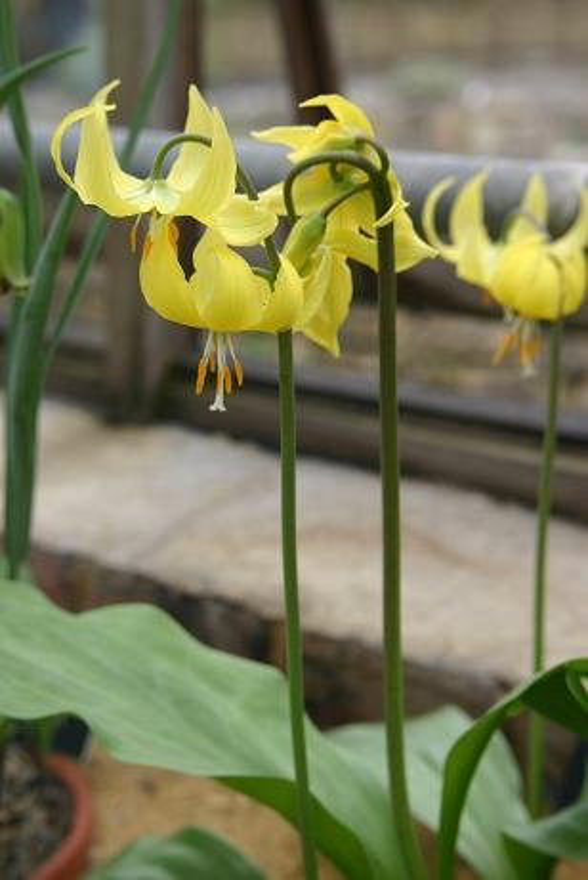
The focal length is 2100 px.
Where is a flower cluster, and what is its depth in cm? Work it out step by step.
Pixel: (243, 224)
Endpoints: (56, 167), (434, 254)
Span in pixels = sqrt((434 - 56)^2 + (254 - 167)^2) = 388 px
Real span ≈ 9.8 cm
Depth = focal length * real span / span in pixels = 2100 * 9.8 / 388 = 53.0 cm
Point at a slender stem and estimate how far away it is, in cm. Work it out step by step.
Pixel: (291, 569)
Endpoints: (239, 168), (308, 879)
Span in pixels = sqrt((308 - 239)^2 + (879 - 168)^2) = 714 px
Real span ≈ 22.0 cm
Depth = focal length * real span / span in pixels = 2100 * 22.0 / 714 = 64.7 cm
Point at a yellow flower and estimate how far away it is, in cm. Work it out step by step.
Pixel: (182, 182)
Endpoints: (54, 136), (275, 220)
Span in pixels = sqrt((275 - 54)^2 + (220 - 136)^2) = 236 px
Real span ≈ 5.9 cm
Depth = focal length * real span / span in pixels = 2100 * 5.9 / 236 = 52.5 cm
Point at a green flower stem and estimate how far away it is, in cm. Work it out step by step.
Pixel: (388, 501)
Endpoints: (359, 157), (411, 879)
Span in pixels = sqrt((411 - 359)^2 + (879 - 157)^2) = 724 px
Real span ≈ 22.1 cm
Depth = focal length * real span / span in pixels = 2100 * 22.1 / 724 = 64.1 cm
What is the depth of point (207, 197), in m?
0.521
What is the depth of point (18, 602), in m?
0.675
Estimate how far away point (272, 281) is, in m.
0.544
